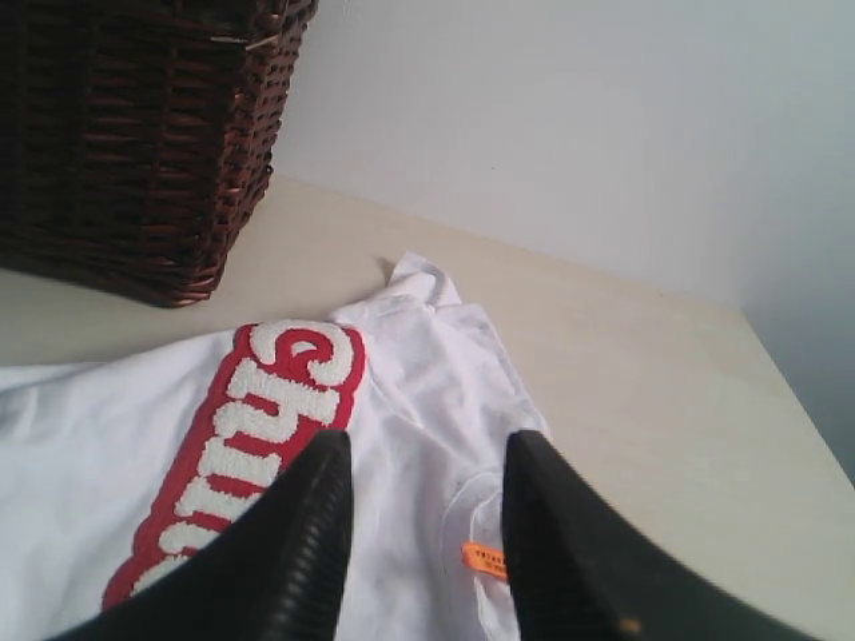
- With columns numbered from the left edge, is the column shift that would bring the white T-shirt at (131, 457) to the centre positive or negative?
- Positive
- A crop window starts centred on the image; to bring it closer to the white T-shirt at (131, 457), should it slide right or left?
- Left
